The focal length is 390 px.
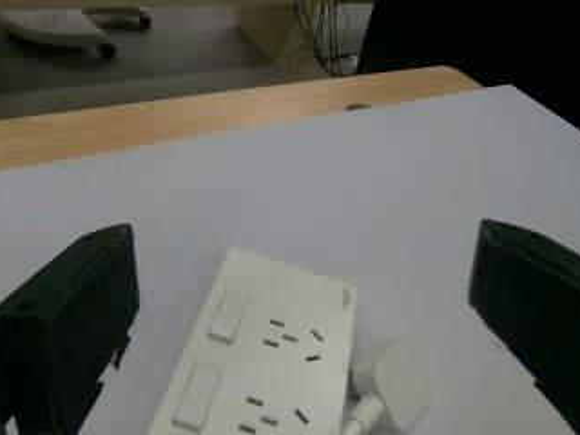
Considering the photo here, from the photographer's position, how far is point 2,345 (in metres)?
0.057

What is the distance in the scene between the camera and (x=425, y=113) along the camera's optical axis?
47.5 centimetres

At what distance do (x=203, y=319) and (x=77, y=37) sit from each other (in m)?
1.681

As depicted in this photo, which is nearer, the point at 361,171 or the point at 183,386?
the point at 183,386

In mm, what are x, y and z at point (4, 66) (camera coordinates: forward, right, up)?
(1423, -1093, 580)

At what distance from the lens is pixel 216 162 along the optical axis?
34.0 centimetres

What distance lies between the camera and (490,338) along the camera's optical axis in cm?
27.5

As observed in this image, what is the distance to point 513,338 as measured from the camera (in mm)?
84

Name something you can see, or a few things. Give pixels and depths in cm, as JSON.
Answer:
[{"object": "white double socket plate", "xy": [265, 354], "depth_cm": 20.6}]

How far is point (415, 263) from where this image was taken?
307 mm

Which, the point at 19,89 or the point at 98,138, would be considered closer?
the point at 98,138

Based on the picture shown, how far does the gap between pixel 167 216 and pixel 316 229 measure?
114mm

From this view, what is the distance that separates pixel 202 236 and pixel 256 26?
6.059 ft

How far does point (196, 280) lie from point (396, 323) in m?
0.135

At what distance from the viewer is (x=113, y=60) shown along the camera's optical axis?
1592 mm

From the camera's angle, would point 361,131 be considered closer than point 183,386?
No

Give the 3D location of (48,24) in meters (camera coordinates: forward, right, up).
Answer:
(1.476, -0.953, 0.761)

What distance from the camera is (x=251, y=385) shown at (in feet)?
0.635
